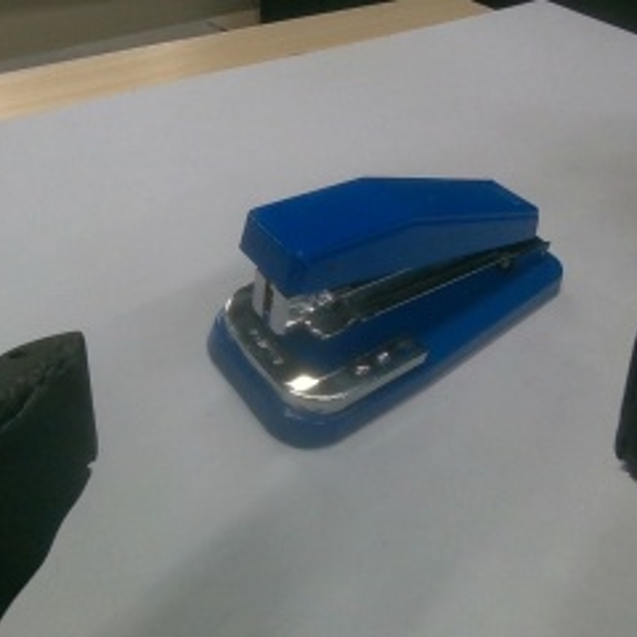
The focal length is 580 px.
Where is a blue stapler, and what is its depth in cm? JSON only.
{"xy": [404, 264], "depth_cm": 16.4}
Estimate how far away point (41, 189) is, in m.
0.24
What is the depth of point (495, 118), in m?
0.33
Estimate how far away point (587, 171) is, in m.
0.29
